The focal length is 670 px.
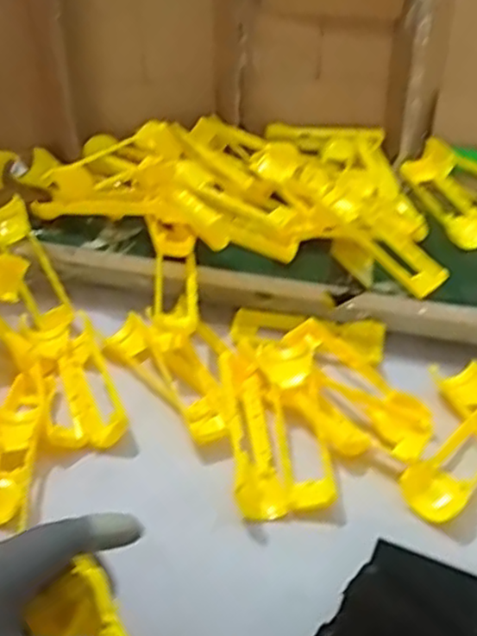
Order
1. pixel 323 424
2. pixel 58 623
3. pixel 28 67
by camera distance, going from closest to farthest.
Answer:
pixel 58 623
pixel 323 424
pixel 28 67

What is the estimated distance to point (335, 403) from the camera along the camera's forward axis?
67.9 centimetres

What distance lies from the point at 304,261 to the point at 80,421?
307 mm

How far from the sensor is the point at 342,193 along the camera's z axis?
2.551 feet

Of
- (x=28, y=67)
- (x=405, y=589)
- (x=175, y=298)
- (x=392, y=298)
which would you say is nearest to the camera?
(x=405, y=589)

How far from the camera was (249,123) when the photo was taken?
1003mm

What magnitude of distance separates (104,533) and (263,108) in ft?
2.513

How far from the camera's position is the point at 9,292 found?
74.1cm

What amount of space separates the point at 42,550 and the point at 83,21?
0.731m

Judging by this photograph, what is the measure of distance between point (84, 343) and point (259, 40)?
51.6 centimetres

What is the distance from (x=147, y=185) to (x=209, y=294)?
14.7 centimetres

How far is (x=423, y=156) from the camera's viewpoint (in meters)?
0.918

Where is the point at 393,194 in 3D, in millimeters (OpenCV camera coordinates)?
(196, -157, 856)

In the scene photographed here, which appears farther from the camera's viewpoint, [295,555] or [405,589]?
[295,555]

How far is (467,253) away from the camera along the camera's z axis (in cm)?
78.6

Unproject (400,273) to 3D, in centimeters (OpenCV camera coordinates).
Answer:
(17.3, -4.7, 72.6)

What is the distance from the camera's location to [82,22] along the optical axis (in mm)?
864

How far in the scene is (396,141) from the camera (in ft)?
3.063

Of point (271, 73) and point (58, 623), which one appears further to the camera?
point (271, 73)

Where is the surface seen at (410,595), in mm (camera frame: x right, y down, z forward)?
(123, 199, 501)

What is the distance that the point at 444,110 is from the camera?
92.7cm

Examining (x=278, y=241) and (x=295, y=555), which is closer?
(x=295, y=555)

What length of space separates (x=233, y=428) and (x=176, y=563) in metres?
0.122
